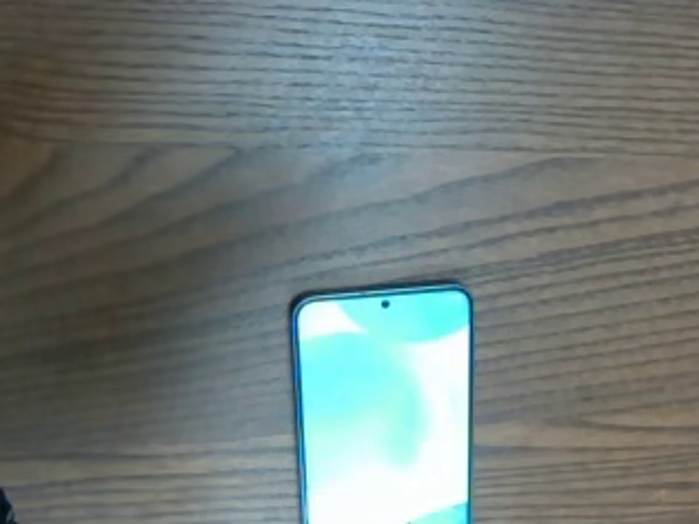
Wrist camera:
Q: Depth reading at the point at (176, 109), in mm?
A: The depth is 268 mm.
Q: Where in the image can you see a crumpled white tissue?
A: There isn't a crumpled white tissue in this view.
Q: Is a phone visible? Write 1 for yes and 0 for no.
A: 1
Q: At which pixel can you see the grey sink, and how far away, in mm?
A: I'd need a view that shows the grey sink, and this one doesn't.
